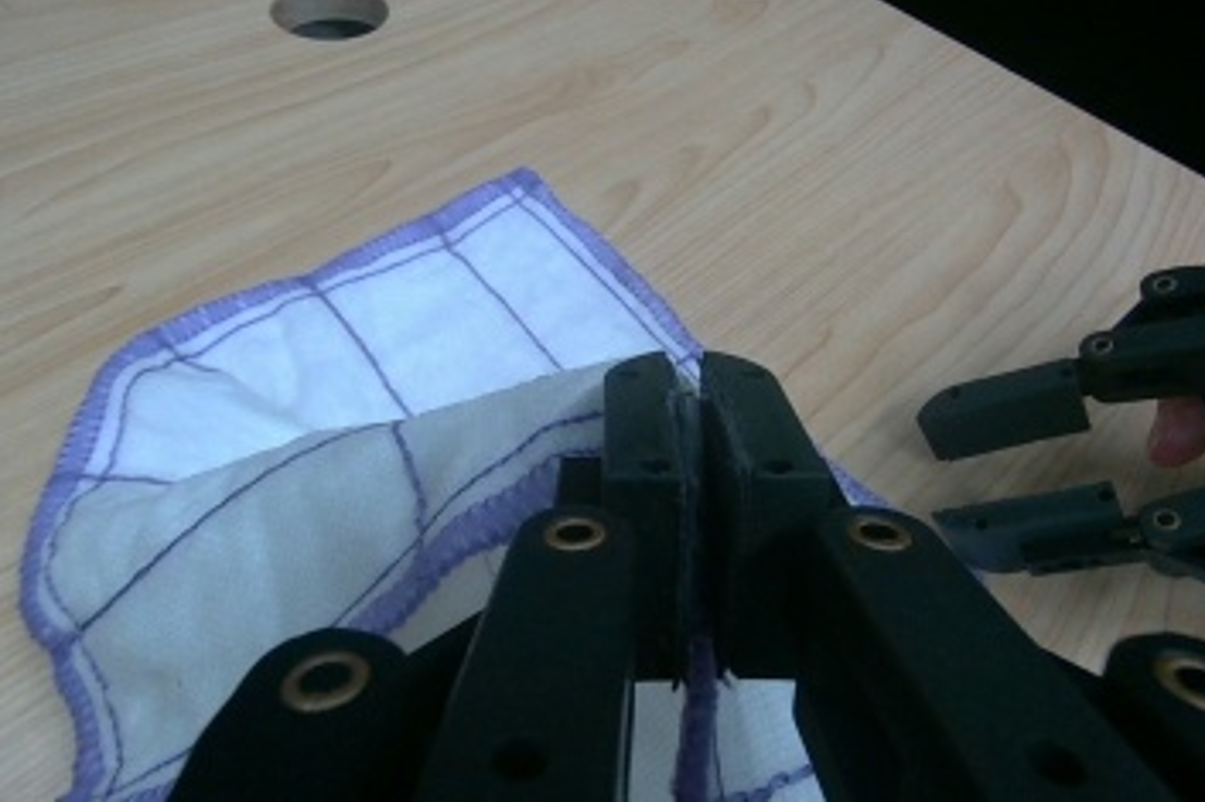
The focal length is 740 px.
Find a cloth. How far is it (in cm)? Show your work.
Location: (319, 438)
Endpoints: (37, 634), (638, 277)
Apparent span = sqrt((638 - 37)^2 + (634 - 277)^2) = 699 px
True span: about 18.5 cm
Depth = focal length * true span / apparent span = 740 * 18.5 / 699 = 19.6 cm
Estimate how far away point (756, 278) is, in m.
0.261
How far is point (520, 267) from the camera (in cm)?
24.5
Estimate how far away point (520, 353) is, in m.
0.225
